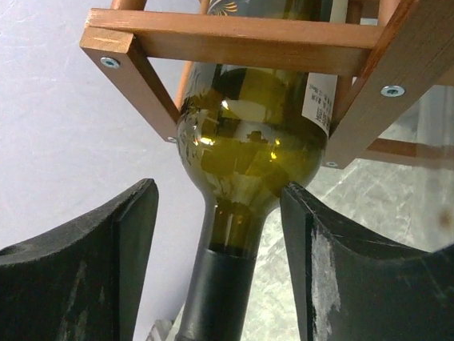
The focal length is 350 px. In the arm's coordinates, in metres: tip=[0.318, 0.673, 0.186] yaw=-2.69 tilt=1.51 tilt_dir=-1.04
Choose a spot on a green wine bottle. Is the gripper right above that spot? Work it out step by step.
Green wine bottle: pixel (250, 141)
Spot straight below the gripper: (234, 196)
Error right in the picture ~ 0.018 m
Error up in the picture ~ 0.017 m
Picture right, in the arm's axes = (cos(yaw), sin(yaw)) = (cos(-2.69), sin(-2.69)) = (-0.900, -0.436)
Picture up, in the arm's axes = (-sin(yaw), cos(yaw)) = (0.436, -0.900)
Move = error right * picture right + error up * picture up = 0.018 * (-0.900, -0.436) + 0.017 * (0.436, -0.900) = (-0.009, -0.023) m
Target = tip + move = (0.318, 0.673) + (-0.009, -0.023) = (0.309, 0.650) m
Length of the move = sqrt((-0.009)**2 + (-0.023)**2) = 0.025 m
Lined up (within 0.02 m)? 0.025 >= 0.02, so no
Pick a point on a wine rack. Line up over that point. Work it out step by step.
Wine rack: pixel (231, 39)
Spot straight below the gripper: (234, 196)
Error right in the picture ~ 0.045 m
Error up in the picture ~ 0.031 m
Picture right, in the arm's axes = (cos(yaw), sin(yaw)) = (cos(-2.69), sin(-2.69)) = (-0.900, -0.436)
Picture up, in the arm's axes = (-sin(yaw), cos(yaw)) = (0.436, -0.900)
Move = error right * picture right + error up * picture up = 0.045 * (-0.900, -0.436) + 0.031 * (0.436, -0.900) = (-0.027, -0.048) m
Target = tip + move = (0.318, 0.673) + (-0.027, -0.048) = (0.291, 0.625) m
Length of the move = sqrt((-0.027)**2 + (-0.048)**2) = 0.055 m
Lined up before moving (within 0.02 m)? 0.055 >= 0.02, so no
